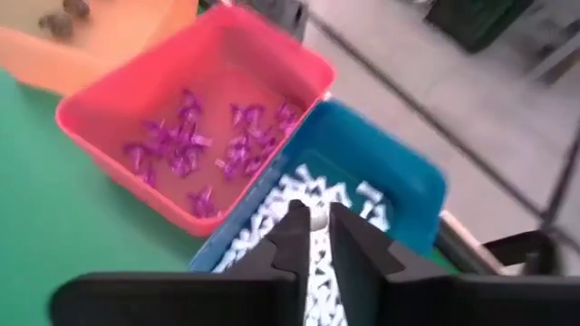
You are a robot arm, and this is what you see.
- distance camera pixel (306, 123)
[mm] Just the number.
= 261
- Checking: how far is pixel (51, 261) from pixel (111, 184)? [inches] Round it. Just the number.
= 3
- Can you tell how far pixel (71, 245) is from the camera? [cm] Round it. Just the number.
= 22
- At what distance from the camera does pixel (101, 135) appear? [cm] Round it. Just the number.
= 23
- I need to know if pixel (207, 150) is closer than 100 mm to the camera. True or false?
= false
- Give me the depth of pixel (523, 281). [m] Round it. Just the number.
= 0.03
